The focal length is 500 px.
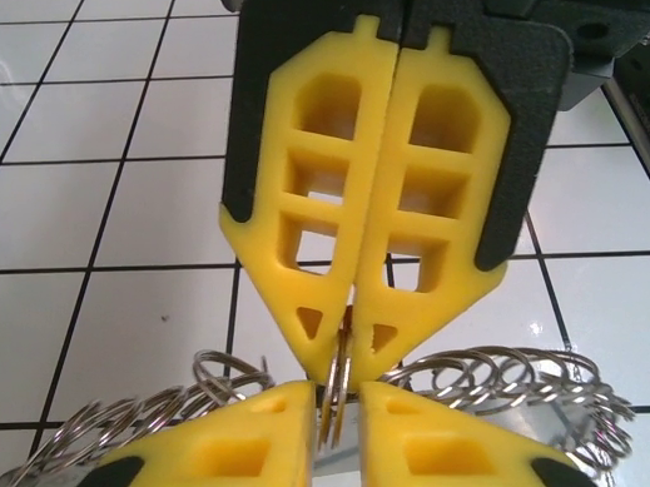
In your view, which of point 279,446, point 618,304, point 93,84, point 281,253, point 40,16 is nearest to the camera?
point 279,446

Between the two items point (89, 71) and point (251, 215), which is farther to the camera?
point (89, 71)

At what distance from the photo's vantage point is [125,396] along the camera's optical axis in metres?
0.284

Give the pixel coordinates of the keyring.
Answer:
(521, 378)

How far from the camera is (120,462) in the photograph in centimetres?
6.6

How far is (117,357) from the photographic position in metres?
0.298

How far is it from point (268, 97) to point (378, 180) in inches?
0.91

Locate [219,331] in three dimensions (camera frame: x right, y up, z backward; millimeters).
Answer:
(-64, -53, -305)

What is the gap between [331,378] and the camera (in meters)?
0.092

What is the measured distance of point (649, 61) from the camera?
1.390ft

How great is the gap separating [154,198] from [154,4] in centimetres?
27.3

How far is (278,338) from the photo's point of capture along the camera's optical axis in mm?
301

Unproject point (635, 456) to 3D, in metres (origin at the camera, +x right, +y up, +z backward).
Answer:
(0.161, -0.110, -0.257)

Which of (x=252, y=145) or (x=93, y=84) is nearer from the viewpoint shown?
(x=252, y=145)

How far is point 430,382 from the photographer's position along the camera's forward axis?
0.924 ft

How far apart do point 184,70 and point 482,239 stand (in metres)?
0.429

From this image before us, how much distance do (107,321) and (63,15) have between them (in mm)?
377

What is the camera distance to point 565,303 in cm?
30.7
